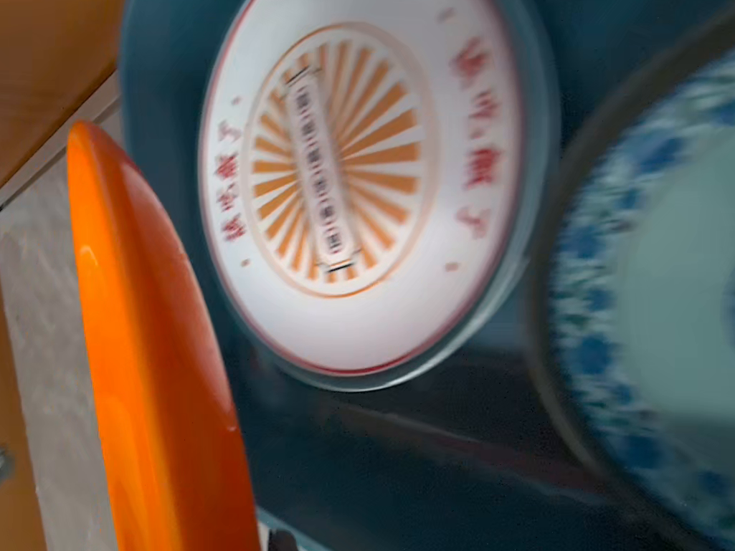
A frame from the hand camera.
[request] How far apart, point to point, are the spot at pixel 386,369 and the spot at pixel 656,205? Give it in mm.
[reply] It comes to 99 millimetres.
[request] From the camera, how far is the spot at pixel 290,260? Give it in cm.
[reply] Roughly 24.4 centimetres.
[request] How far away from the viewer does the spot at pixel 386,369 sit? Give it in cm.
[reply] Approximately 20.1 centimetres.
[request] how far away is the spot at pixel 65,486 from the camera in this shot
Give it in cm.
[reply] Around 58.0 centimetres.
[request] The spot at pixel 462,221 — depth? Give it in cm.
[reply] Maybe 18.4 centimetres.
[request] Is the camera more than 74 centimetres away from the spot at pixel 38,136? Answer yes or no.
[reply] no
